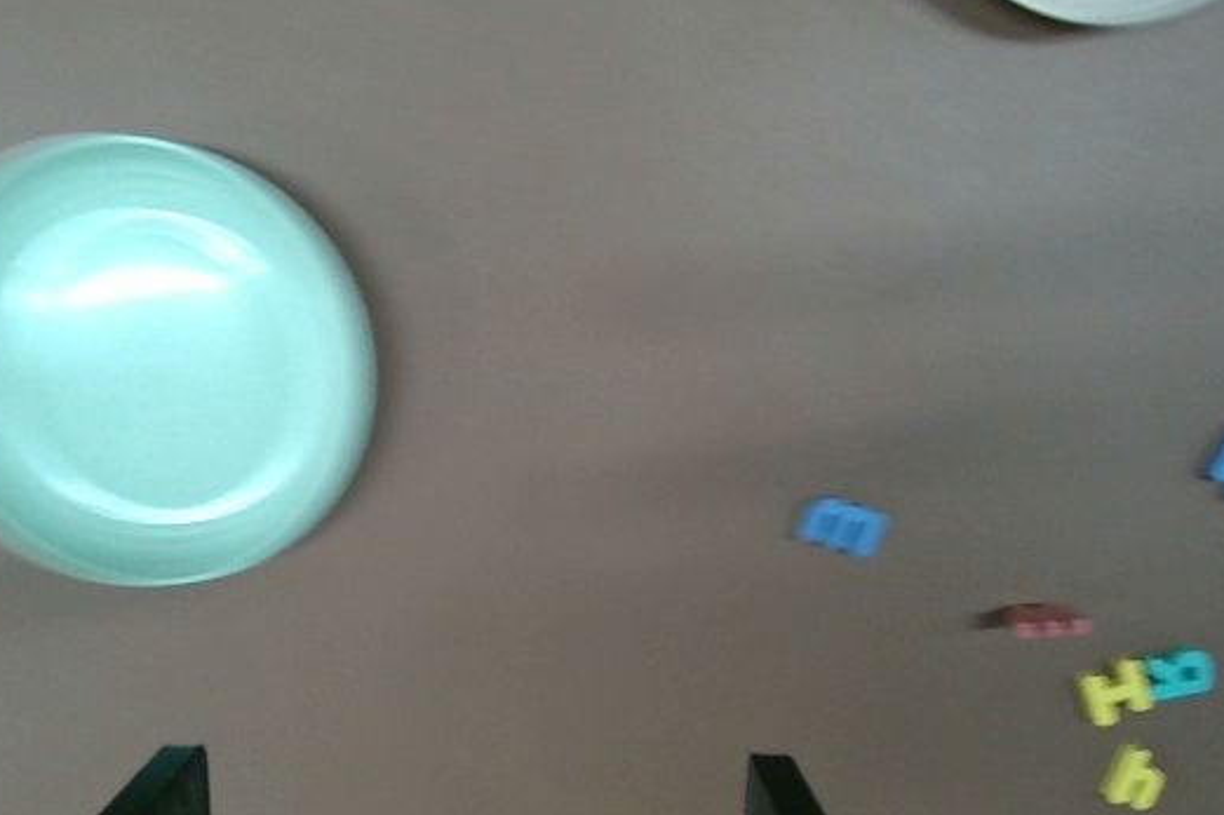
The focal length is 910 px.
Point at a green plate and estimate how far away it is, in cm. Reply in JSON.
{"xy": [130, 339], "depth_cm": 41.6}
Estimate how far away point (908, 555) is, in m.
0.467
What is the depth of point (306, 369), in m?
0.418
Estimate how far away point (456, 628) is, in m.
0.461
